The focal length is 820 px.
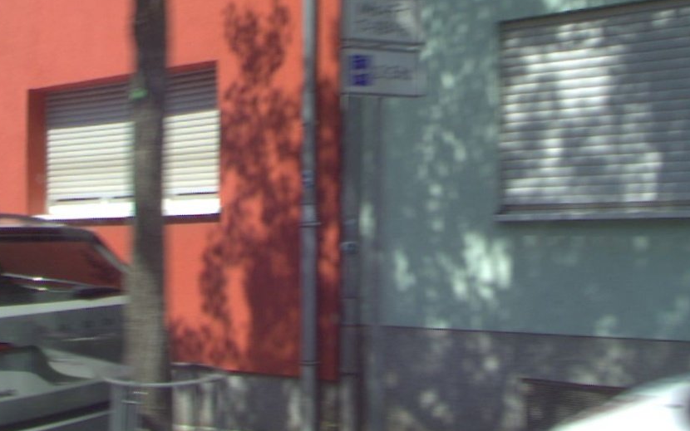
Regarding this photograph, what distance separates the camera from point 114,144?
750cm

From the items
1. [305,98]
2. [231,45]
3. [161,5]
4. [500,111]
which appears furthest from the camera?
[231,45]

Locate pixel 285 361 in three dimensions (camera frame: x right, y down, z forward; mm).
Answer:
(-460, 1076, 6194)

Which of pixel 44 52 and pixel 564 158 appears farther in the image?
pixel 44 52

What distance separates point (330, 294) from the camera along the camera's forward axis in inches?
239

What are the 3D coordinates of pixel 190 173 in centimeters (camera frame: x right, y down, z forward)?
(-128, -34, 673)

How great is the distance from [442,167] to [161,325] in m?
3.10

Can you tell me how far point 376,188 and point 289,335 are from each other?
1267 mm

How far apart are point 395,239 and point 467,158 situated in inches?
28.8

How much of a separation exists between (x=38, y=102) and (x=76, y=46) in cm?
76

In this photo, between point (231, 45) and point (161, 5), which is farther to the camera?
point (231, 45)

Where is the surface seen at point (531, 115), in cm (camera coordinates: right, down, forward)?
(123, -63, 549)

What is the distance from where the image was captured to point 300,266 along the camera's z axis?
6.19 m

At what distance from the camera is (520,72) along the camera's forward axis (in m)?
5.56

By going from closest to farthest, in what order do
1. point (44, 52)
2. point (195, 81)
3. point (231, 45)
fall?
1. point (231, 45)
2. point (195, 81)
3. point (44, 52)

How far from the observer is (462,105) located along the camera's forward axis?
5.68m

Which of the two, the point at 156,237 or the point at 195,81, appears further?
the point at 195,81

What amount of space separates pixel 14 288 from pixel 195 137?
363cm

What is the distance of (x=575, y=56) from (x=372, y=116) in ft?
4.83

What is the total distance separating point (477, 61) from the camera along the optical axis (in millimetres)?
5625

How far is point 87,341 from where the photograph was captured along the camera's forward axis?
3779 millimetres

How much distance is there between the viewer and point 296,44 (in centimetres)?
626

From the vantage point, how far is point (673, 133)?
506 cm
